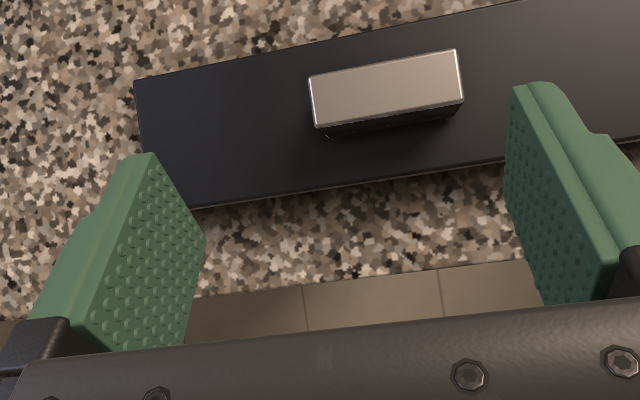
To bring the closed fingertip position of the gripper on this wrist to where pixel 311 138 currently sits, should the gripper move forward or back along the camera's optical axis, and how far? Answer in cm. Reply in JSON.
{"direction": "forward", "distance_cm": 9.3}

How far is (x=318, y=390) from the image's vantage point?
0.204ft

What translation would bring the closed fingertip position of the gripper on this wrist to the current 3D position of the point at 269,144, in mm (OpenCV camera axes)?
(-29, -20, 97)

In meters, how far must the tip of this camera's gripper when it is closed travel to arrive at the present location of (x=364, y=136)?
0.093

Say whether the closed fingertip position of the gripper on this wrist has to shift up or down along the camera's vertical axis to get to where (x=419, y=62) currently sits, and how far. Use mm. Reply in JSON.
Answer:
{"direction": "up", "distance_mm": 46}

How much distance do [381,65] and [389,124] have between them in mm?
31

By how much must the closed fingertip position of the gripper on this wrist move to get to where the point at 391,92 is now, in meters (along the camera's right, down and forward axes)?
(0.024, -0.035, 0.053)

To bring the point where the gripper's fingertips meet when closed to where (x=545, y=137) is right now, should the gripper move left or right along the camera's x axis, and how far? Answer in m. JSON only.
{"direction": "right", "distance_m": 0.042}

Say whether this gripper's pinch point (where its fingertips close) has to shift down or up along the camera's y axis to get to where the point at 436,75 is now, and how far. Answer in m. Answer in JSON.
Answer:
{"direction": "up", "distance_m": 0.041}

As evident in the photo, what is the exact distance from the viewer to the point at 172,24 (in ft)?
0.869

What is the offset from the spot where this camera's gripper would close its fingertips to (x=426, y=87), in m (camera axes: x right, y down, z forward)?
(0.037, -0.036, 0.051)

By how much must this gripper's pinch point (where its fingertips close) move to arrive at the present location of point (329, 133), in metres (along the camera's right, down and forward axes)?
(0.000, -0.022, 0.076)

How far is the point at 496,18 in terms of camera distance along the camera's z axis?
0.209 metres

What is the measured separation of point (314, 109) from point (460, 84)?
0.057 metres

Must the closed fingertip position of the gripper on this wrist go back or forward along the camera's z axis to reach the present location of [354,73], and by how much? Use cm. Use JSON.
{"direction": "forward", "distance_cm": 5.5}

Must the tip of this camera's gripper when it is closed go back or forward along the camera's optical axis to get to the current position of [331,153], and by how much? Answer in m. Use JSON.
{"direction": "forward", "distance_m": 0.092}

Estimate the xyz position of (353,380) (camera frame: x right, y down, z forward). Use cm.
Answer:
(0.4, 2.4, 6.2)

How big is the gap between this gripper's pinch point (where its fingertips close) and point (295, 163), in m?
0.096

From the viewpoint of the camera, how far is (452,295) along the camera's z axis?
3.277 ft

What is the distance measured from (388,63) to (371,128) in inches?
1.37
